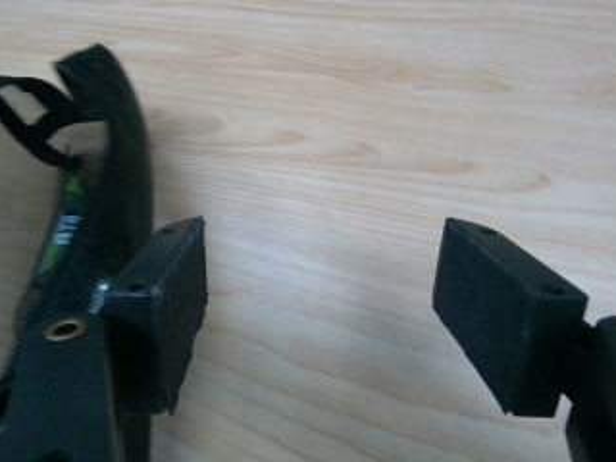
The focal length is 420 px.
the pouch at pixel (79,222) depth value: 11.2 cm
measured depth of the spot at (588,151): 20.2 cm
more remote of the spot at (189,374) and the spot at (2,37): the spot at (2,37)
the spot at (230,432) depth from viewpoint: 15.0 cm
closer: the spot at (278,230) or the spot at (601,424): the spot at (601,424)
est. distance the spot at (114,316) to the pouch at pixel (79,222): 5.6 cm
